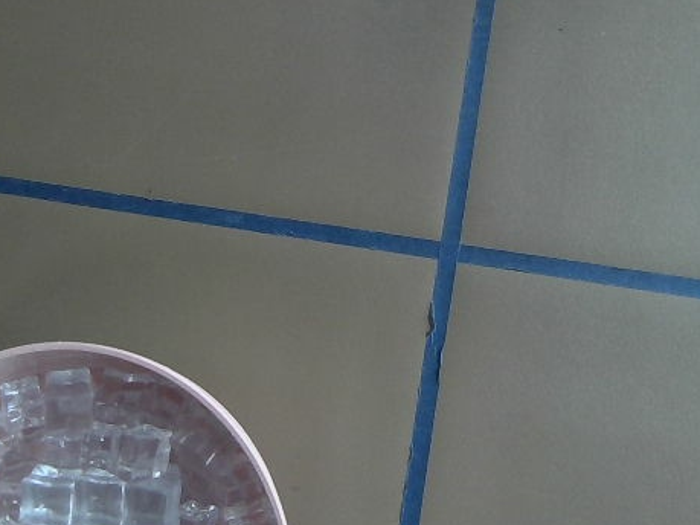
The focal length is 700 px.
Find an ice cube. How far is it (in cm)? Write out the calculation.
Position in the image: (67, 394)
Edge pixels: (69, 370), (69, 431)
Span in the image = 431 - 370 = 61 px
Real span ≈ 3.0 cm
Depth = focal length * real span / span in the image = 700 * 3.0 / 61 = 34.4 cm
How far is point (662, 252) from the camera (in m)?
0.380
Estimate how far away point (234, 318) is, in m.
0.398
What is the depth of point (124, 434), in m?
0.346
